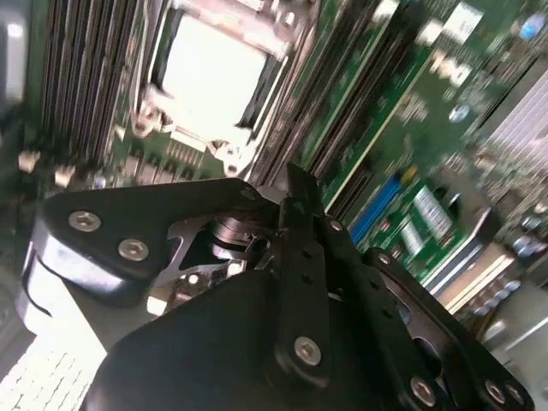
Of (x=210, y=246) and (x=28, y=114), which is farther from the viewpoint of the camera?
(x=28, y=114)

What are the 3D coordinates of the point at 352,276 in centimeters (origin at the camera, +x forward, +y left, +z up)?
(9.8, -2.3, -2.1)

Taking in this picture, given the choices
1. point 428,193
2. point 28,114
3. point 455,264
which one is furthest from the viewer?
point 28,114

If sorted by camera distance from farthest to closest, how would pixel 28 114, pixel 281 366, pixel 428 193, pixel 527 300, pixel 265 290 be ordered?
pixel 527 300
pixel 28 114
pixel 428 193
pixel 265 290
pixel 281 366

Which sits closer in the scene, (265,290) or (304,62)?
(265,290)

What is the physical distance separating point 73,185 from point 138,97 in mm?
68

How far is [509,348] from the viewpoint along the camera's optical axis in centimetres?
22.2

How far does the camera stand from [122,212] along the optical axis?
8.3cm

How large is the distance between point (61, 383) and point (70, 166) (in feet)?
0.387

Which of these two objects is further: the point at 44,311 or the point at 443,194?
the point at 443,194

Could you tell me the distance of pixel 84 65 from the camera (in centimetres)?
17.3

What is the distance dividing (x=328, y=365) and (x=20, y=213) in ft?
0.805

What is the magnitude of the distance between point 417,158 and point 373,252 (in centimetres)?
9.0

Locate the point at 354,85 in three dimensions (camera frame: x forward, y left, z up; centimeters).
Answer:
(16.7, -4.0, 5.8)

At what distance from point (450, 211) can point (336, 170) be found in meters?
0.060

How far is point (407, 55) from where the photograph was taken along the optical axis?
15.2 cm

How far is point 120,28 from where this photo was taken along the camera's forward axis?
16.2 cm

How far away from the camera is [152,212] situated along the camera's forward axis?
0.289ft

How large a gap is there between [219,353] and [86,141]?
0.175 meters

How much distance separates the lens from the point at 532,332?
0.695 feet

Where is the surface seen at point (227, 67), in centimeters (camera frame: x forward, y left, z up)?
(16.3, 2.2, 6.5)

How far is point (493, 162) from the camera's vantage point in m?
0.185

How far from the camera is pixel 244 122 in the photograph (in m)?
0.178
